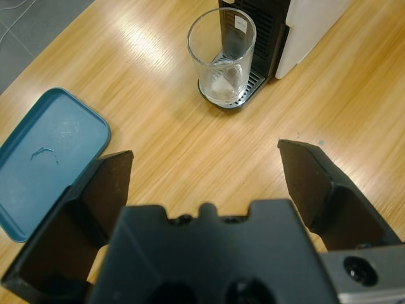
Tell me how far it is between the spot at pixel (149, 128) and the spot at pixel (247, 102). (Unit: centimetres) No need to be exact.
approximately 16 centimetres
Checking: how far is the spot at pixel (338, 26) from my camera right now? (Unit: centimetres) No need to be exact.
approximately 30 centimetres
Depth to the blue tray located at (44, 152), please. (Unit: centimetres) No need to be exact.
approximately 32 centimetres
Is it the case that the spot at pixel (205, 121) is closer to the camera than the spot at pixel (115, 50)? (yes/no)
yes
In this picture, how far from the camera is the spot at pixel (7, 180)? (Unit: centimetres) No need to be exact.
approximately 32 centimetres
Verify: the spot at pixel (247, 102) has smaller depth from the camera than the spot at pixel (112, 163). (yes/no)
no
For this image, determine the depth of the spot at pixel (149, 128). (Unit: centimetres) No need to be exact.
approximately 31 centimetres
